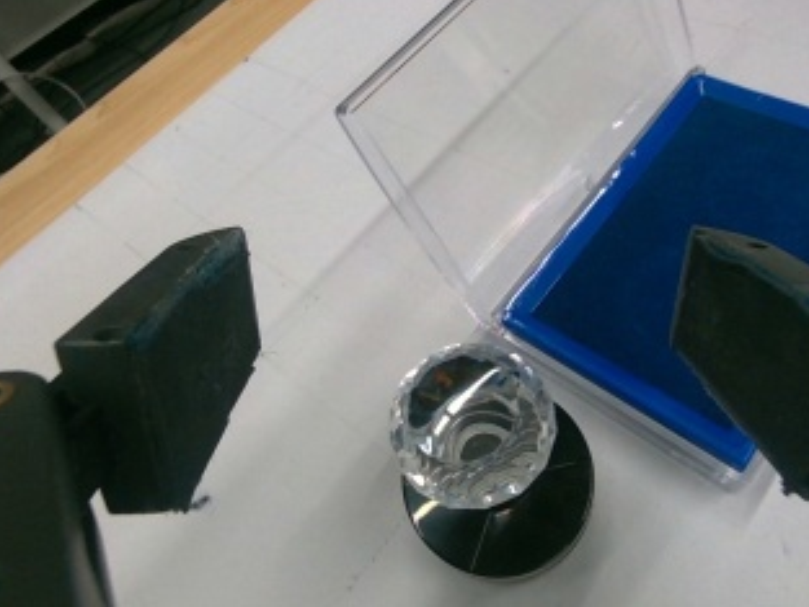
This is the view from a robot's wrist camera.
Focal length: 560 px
To fit around the faceted crystal knob at (471, 411), the fingers should spread three centimetres.
